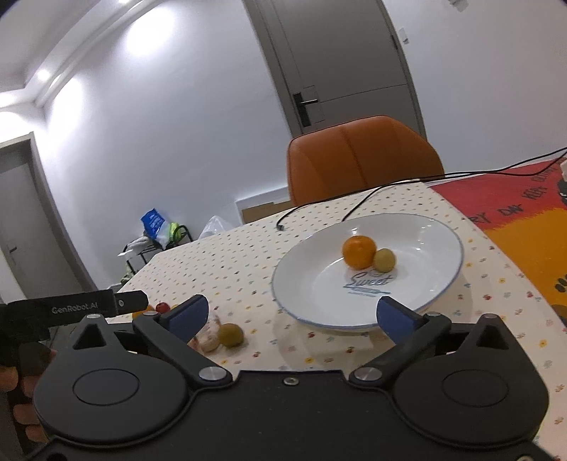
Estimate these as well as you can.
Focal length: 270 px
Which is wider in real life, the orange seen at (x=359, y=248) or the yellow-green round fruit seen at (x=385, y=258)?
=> orange
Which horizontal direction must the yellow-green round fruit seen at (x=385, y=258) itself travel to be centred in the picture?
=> left
